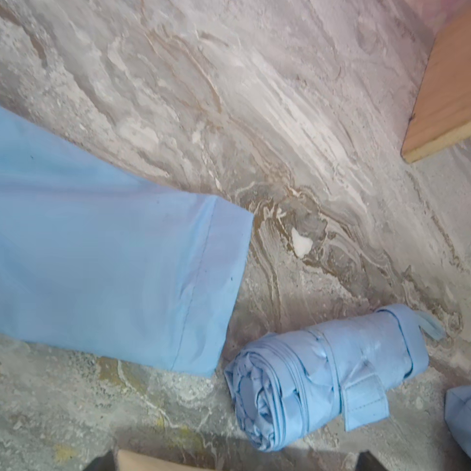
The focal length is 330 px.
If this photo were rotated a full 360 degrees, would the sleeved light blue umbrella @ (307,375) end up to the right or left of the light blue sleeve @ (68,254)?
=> Right.
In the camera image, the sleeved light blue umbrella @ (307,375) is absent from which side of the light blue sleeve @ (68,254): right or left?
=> Left.
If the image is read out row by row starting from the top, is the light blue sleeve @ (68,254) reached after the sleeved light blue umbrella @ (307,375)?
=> No.
